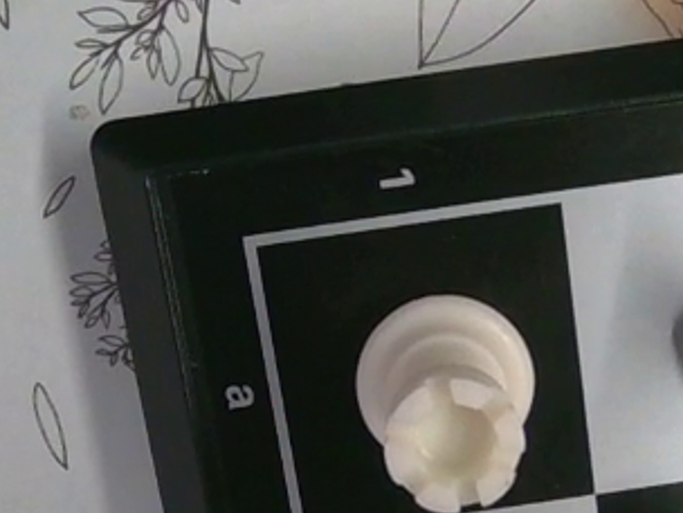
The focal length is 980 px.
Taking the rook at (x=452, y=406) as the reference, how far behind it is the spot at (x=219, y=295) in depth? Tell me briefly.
It's 2.6cm farther away.
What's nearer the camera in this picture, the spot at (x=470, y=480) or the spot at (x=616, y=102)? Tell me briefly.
The spot at (x=470, y=480).
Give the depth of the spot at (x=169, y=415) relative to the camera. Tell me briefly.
It's roughly 10.5cm from the lens.
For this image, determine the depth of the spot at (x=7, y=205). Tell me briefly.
12.1cm.
